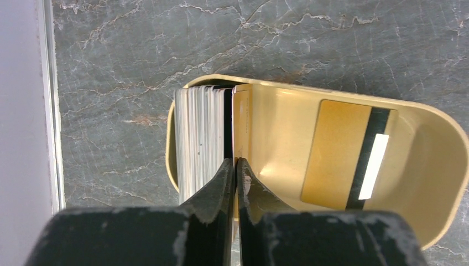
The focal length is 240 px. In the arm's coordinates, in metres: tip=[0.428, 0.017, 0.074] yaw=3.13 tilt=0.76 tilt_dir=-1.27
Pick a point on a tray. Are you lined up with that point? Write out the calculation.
Tray: pixel (437, 167)
Where the gripper would land, going straight down: (253, 145)
Gap right in the image ≈ 0.128 m
Gap up in the image ≈ -0.006 m
Image right, in the arm's axes = (cos(yaw), sin(yaw)) = (cos(3.13), sin(3.13)) = (-1.000, 0.012)
Image up, in the arm's axes = (-sin(yaw), cos(yaw)) = (-0.012, -1.000)
Move = gap right × image right + gap up × image up = 0.128 × (-1.000, 0.012) + (-0.006) × (-0.012, -1.000) = (-0.128, 0.008) m
New position = tip + move = (0.428, 0.017) + (-0.128, 0.008) = (0.300, 0.025) m
Distance to move = √((-0.128)² + 0.008²) = 0.128 m
Lined up (within 0.02 m)? 0.128 ≥ 0.02, so no
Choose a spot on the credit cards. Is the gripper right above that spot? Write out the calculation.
Credit cards: pixel (201, 139)
Where the gripper would land, going straight down: (253, 145)
Gap right in the image ≈ -0.022 m
Gap up in the image ≈ 0.014 m
Image right, in the arm's axes = (cos(yaw), sin(yaw)) = (cos(3.13), sin(3.13)) = (-1.000, 0.012)
Image up, in the arm's axes = (-sin(yaw), cos(yaw)) = (-0.012, -1.000)
Move = gap right × image right + gap up × image up = -0.022 × (-1.000, 0.012) + 0.014 × (-0.012, -1.000) = (0.022, -0.014) m
New position = tip + move = (0.428, 0.017) + (0.022, -0.014) = (0.450, 0.003) m
Distance to move = √(0.022² + (-0.014)²) = 0.026 m
Lined up (within 0.02 m)? 0.026 ≥ 0.02, so no
